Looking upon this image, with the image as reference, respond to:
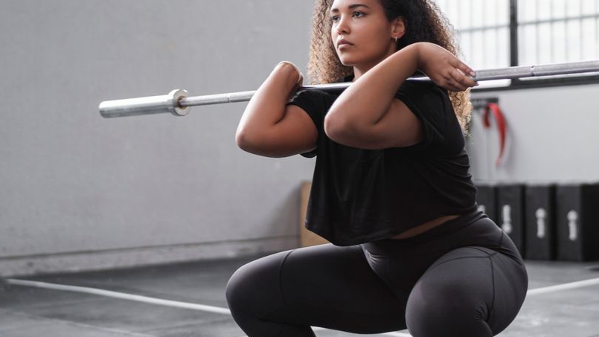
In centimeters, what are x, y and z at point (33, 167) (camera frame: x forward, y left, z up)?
(562, 164, 1)

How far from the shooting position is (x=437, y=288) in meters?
1.56

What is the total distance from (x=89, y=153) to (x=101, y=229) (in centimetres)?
51

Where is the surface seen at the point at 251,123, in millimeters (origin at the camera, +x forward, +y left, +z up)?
(1753, 93, 87)

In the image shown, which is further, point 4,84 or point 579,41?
point 579,41

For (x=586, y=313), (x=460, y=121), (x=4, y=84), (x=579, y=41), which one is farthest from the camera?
(x=579, y=41)

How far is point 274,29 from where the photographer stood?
6941 millimetres

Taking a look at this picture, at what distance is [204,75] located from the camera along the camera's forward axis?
648cm

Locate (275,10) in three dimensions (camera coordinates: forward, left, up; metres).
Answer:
(6.95, 0.18, 1.22)

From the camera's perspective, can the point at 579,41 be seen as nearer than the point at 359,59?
No

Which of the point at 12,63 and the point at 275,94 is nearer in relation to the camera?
the point at 275,94

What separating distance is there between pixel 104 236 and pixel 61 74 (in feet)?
3.57

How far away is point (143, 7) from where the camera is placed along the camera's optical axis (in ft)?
20.1

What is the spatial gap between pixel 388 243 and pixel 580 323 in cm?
231

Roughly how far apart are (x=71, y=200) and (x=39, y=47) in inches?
38.5

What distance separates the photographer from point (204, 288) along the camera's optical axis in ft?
16.6

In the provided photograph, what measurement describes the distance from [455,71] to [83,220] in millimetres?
4637

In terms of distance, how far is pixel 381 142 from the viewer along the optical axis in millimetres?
1602

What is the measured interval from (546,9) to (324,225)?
5568mm

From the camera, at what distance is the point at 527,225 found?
648 centimetres

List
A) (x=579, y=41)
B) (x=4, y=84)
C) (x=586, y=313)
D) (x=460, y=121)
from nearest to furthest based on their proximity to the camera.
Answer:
(x=460, y=121)
(x=586, y=313)
(x=4, y=84)
(x=579, y=41)

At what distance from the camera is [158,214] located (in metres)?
6.26

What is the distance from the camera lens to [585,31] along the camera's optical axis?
21.8ft
